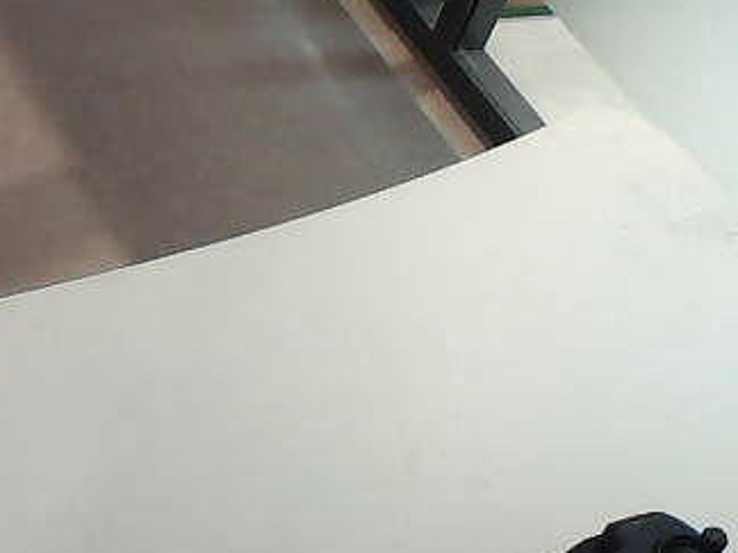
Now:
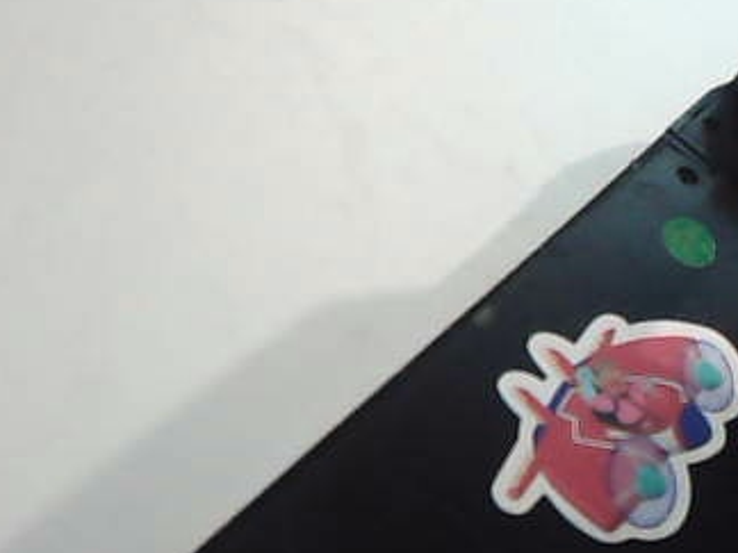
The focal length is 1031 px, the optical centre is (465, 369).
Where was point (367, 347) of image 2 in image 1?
out of view
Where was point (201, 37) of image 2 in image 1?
[341, 416]
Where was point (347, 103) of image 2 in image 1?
[400, 452]
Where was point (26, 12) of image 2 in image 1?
[271, 399]
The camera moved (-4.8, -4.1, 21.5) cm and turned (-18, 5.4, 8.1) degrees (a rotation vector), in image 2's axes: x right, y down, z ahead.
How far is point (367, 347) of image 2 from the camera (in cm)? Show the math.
Same point in image 1: out of view, so can't triangulate
Estimated depth: about 17.5 cm
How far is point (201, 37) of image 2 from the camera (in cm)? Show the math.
Same point in image 1: (341, 416)
Lens distortion: small
Without the rotation = (341, 416) rotated by (18, -5.4, -8.1) degrees = (219, 110)
Disparity in y = 110 - 37 = 73 px
Pixels from centre = 110 - 369 = -259 px
Depth = (focal length * move down - pixels from centre * move ahead) / disparity = (1031 * (-4.1) - (-259) * 21.5) / 73 = (-4227.1 - (-5568.5)) / 73 = 1341.4 / 73 = 18.4 cm
